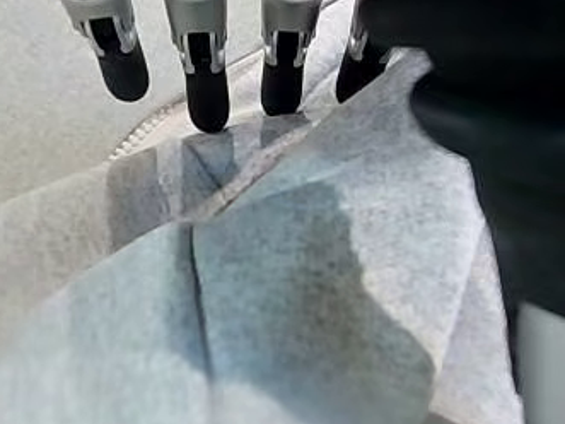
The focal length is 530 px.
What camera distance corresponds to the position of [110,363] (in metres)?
0.12

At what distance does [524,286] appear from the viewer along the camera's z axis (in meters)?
0.07

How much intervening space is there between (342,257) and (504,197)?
72 millimetres

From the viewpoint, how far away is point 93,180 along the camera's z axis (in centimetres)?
16.5

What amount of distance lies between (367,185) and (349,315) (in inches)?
1.34

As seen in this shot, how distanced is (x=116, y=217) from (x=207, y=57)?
2.17 inches

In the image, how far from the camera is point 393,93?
0.494 feet

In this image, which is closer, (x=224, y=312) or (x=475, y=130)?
(x=475, y=130)

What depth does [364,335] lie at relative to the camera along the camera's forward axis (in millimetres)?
124

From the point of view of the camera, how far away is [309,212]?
0.14 meters

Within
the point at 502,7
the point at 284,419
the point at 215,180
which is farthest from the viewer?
the point at 215,180

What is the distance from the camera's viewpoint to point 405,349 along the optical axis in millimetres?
122

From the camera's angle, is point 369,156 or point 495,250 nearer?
point 495,250

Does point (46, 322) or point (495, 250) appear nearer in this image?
point (495, 250)

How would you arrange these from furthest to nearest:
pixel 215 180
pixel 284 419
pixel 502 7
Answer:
pixel 215 180
pixel 284 419
pixel 502 7

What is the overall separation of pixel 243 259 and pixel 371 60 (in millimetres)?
69

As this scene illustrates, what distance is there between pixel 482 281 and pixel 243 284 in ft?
0.18

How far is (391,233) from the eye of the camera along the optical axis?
13.4 cm

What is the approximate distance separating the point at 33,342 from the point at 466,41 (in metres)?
0.12

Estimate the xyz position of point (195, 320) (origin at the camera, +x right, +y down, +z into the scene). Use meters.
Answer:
(-0.021, 0.025, 0.126)

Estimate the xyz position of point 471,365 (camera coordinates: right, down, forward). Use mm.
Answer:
(40, 32, 120)

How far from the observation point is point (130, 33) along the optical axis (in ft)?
0.46

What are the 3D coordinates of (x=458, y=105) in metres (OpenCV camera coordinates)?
(0.020, -0.012, 0.061)
